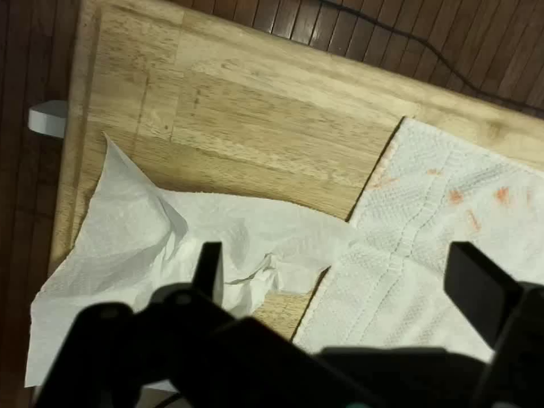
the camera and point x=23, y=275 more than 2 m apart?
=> no
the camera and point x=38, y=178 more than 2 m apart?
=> no
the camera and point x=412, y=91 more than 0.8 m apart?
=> no
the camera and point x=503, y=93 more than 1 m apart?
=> yes
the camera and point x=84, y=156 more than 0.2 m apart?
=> yes
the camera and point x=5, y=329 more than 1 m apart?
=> yes
